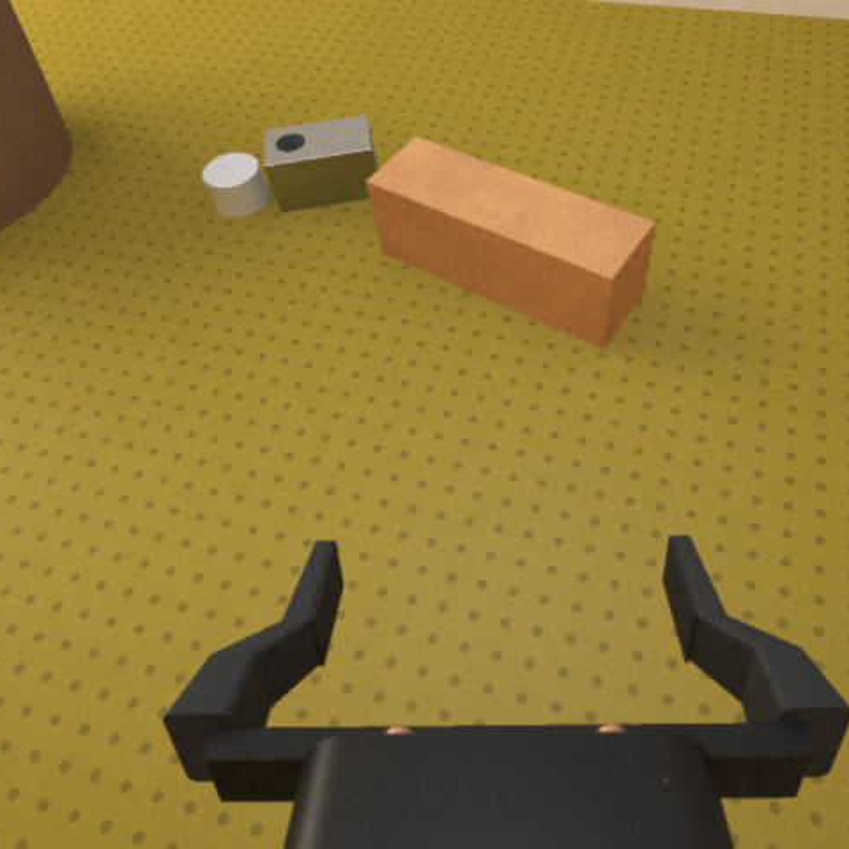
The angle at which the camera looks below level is 55 degrees.
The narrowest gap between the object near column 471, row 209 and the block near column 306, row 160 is 1.5 inches.
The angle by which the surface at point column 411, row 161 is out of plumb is 90 degrees.
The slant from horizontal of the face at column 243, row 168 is 1 degree.
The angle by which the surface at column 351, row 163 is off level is 90 degrees.
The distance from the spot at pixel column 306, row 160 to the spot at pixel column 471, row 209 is 5.7 inches.
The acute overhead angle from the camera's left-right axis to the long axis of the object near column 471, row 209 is 36 degrees.
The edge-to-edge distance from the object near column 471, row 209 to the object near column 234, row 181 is 4.3 inches.
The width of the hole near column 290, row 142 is 0.8 inches.
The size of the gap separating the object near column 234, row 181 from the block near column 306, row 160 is 0.3 inches.
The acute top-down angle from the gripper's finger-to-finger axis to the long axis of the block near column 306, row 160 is 10 degrees.
